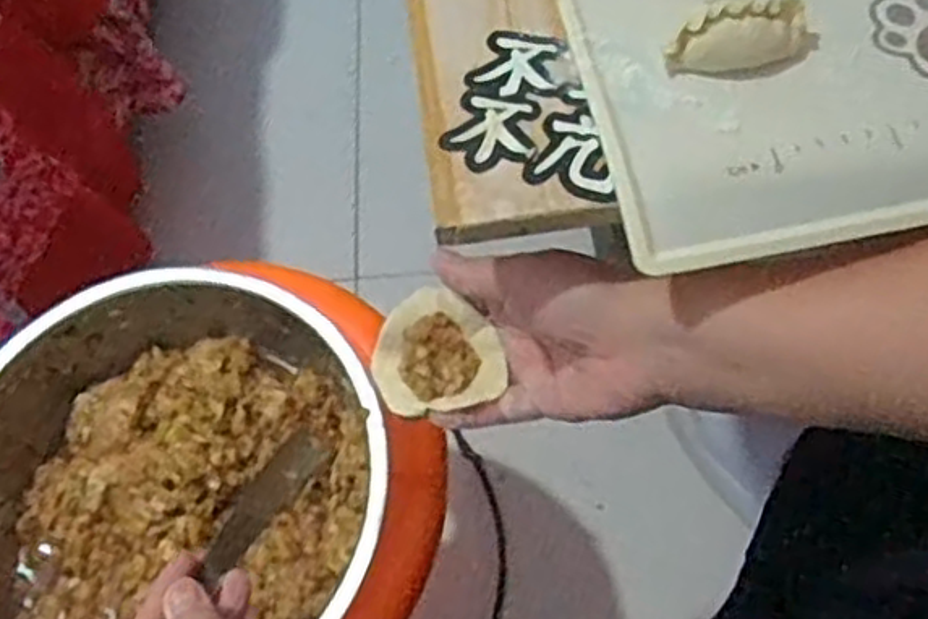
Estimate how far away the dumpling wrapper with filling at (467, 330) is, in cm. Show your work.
Endpoints: (371, 364), (508, 364)
Actual size ~ 6.5 cm
Apparent size = 508 - 371 = 137 px
Focal length ~ 970 px
Distance from the camera = focal length * actual size / apparent size = 970 * 6.5 / 137 = 46.0 cm
